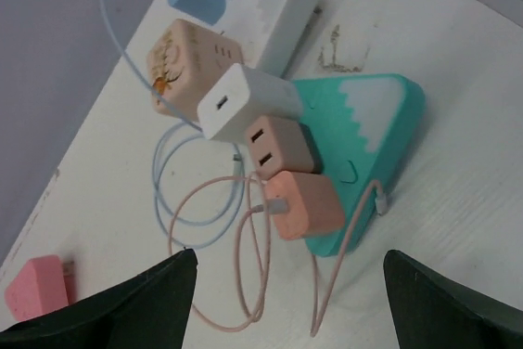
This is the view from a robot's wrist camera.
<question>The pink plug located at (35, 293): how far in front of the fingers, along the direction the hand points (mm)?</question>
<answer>124 mm.</answer>
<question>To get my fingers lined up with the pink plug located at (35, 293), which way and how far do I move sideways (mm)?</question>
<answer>311 mm to the left.</answer>
